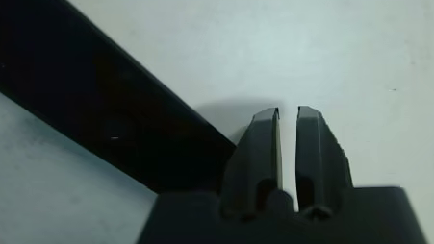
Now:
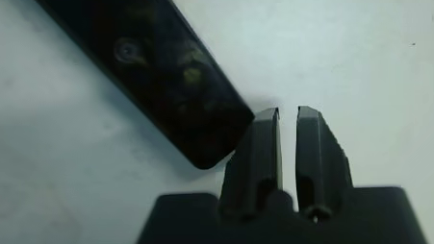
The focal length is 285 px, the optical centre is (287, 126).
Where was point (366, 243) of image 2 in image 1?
on the gripper
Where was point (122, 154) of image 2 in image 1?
[92, 224]
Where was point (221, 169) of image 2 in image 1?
hidden
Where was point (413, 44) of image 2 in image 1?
[392, 90]
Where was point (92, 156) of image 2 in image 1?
[61, 229]
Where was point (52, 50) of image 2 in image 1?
[17, 132]
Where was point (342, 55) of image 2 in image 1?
[318, 107]
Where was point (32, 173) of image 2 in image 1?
out of view
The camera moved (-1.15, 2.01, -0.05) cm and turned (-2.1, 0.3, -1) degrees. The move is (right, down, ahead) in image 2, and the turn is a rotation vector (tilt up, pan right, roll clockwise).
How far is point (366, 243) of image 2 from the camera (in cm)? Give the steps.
Same point in image 1: it moves with the camera, so can't triangulate
Estimated depth ≈ 5.2 cm
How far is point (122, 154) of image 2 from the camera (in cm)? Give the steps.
Same point in image 1: (92, 224)
Lens distortion: small
Without the rotation = (92, 224) rotated by (2.1, -0.3, 1) degrees = (91, 209)
Parallax in y = 209 - 154 = 55 px
Pixels from centre = 209 - 126 = 83 px
Depth = (focal length · move down - pixels from centre · move ahead) / parallax = (285 · 2.01 - 83 · (-0.05)) / 55 = (572.85 - (-4.15)) / 55 = 577 / 55 = 10.5 cm
